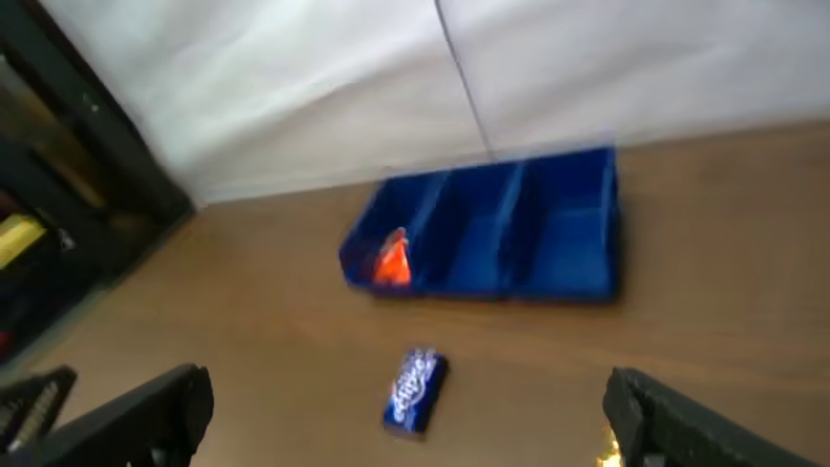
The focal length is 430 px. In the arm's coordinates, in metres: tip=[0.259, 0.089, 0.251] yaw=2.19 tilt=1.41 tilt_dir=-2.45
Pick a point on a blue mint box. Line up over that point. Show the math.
Blue mint box: pixel (416, 387)
Where the gripper would land: below the picture
Offset right in the picture ~ -0.102 m
Offset up in the picture ~ 0.157 m
Picture right, in the arm's axes = (cos(yaw), sin(yaw)) = (cos(2.19), sin(2.19)) = (-0.580, 0.814)
Picture up, in the arm's axes = (-sin(yaw), cos(yaw)) = (-0.814, -0.580)
Move = offset right * picture right + offset up * picture up = -0.102 * (-0.580, 0.814) + 0.157 * (-0.814, -0.580) = (-0.069, -0.174) m
Target = tip + move = (0.259, 0.089) + (-0.069, -0.174) = (0.190, -0.085) m
Distance to move = sqrt((-0.069)**2 + (-0.174)**2) = 0.187 m
Already lined up (within 0.02 m)? 0.187 >= 0.02, so no
